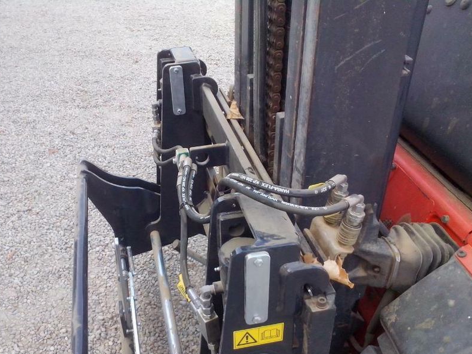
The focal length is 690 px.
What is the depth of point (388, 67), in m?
1.52
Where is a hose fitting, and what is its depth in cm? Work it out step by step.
Location: (351, 224)
Edge pixels: (343, 245), (360, 201)
Size in the image = √((360 - 343)² + (245 - 201)²) = 47 px
Real size ≈ 10.6 cm
Depth = focal length × real size / size in the image = 690 × 10.6 / 47 = 155.6 cm
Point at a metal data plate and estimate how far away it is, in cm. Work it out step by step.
Location: (257, 287)
Edge pixels: (255, 323), (258, 252)
Size in the image = √((258 - 255)² + (323 - 252)²) = 71 px
Real size ≈ 15.4 cm
Depth = focal length × real size / size in the image = 690 × 15.4 / 71 = 149.7 cm
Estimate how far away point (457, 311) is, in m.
1.61
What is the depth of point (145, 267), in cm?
301.2
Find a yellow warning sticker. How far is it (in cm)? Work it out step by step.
Location: (258, 336)
Edge pixels: (233, 341), (282, 331)
Size in the image = √((282 - 233)² + (341 - 331)²) = 50 px
Real size ≈ 11.6 cm
Depth = focal length × real size / size in the image = 690 × 11.6 / 50 = 160.1 cm
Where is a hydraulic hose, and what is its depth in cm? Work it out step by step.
Location: (288, 205)
Edge pixels: (219, 185), (360, 201)
Size in the image = √((360 - 219)² + (201 - 185)²) = 142 px
Real size ≈ 30.6 cm
Depth = focal length × real size / size in the image = 690 × 30.6 / 142 = 148.7 cm
